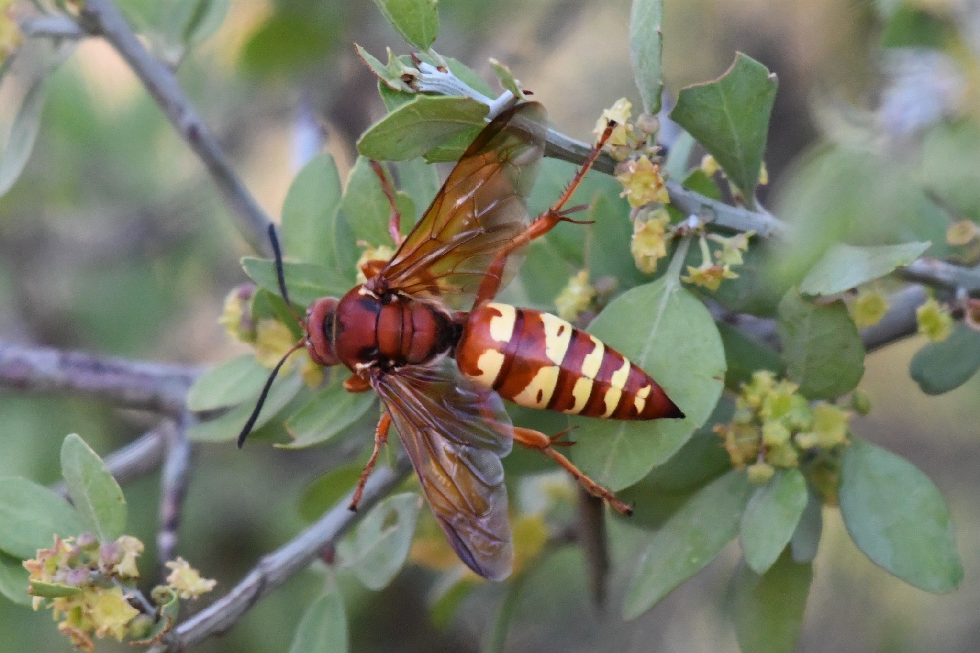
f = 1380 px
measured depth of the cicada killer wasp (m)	0.131
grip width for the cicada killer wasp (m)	0.040
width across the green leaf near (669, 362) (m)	0.012
